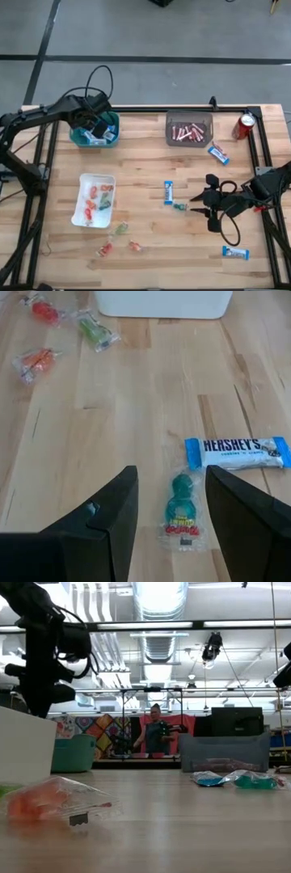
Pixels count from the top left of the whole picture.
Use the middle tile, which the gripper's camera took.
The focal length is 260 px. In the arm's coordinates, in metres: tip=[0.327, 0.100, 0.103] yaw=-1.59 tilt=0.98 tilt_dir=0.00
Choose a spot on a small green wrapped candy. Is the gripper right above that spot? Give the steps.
Small green wrapped candy: at (181, 509)
Spot straight below the gripper: (172, 545)
Error right in the picture: about 0.008 m
Error up in the picture: about 0.025 m
Picture right, in the arm's axes = (cos(yaw), sin(yaw)) = (cos(-1.59), sin(-1.59)) = (-0.019, -1.000)
Picture up, in the arm's axes = (-sin(yaw), cos(yaw)) = (1.000, -0.019)
Move = error right * picture right + error up * picture up = 0.008 * (-0.019, -1.000) + 0.025 * (1.000, -0.019) = (0.025, -0.008) m
New position = tip + move = (0.327, 0.100) + (0.025, -0.008) = (0.352, 0.092) m
Distance to move = sqrt(0.025^2 + (-0.008)^2) = 0.026 m
Lined up (within 0.02 m)? 0.026 >= 0.02, so no
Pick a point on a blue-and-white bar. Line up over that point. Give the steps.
Blue-and-white bar: at (240, 453)
Spot straight below the gripper: (172, 545)
Error right in the picture: about 0.062 m
Error up in the picture: about 0.073 m
Picture right, in the arm's axes = (cos(yaw), sin(yaw)) = (cos(-1.59), sin(-1.59)) = (-0.019, -1.000)
Picture up, in the arm's axes = (-sin(yaw), cos(yaw)) = (1.000, -0.019)
Move = error right * picture right + error up * picture up = 0.062 * (-0.019, -1.000) + 0.073 * (1.000, -0.019) = (0.072, -0.063) m
New position = tip + move = (0.327, 0.100) + (0.072, -0.063) = (0.399, 0.037) m
Distance to move = sqrt(0.072^2 + (-0.063)^2) = 0.096 m
Lined up before moving (within 0.02 m)? 0.096 >= 0.02, so no
